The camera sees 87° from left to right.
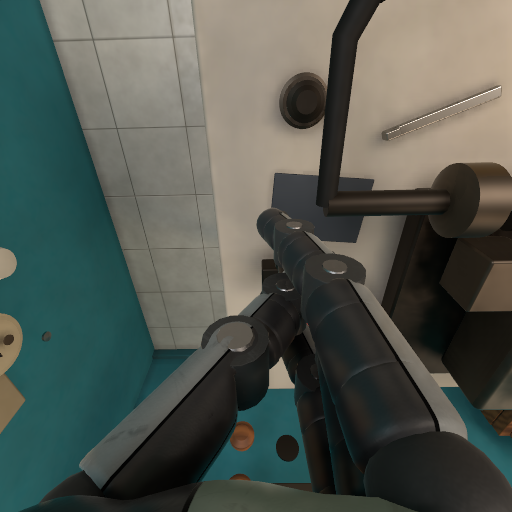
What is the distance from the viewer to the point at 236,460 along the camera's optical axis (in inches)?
52.13

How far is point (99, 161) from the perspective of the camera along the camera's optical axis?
122.0 centimetres

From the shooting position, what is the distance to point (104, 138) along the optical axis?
46.01 inches

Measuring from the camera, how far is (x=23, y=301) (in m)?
0.851

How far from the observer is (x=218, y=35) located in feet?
1.234

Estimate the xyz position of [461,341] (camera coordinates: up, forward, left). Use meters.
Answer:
(-0.185, 0.577, -0.445)

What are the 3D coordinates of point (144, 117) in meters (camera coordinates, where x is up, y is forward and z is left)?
(0.584, 1.125, 0.470)

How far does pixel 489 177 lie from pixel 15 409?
108.7 cm

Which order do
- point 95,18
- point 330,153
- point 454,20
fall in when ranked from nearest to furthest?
point 330,153 → point 454,20 → point 95,18

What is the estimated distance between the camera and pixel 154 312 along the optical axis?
1.702 metres

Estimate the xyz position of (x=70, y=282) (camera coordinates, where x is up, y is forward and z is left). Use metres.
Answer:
(-0.106, 1.062, 0.739)

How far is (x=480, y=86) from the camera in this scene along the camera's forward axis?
40.6 centimetres

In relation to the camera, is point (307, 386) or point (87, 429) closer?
point (307, 386)

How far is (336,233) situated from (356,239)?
4.4 cm

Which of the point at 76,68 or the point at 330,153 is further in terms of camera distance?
the point at 76,68

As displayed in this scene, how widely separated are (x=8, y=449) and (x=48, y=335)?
0.373m

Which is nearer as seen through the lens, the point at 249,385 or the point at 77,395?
the point at 249,385

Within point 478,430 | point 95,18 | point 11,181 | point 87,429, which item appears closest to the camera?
point 11,181

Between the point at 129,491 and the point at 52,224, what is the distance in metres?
1.183

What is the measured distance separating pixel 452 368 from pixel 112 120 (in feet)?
4.733

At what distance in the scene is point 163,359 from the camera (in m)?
1.843

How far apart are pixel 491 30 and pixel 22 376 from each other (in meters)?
1.356

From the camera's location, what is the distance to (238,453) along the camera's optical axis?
1350mm
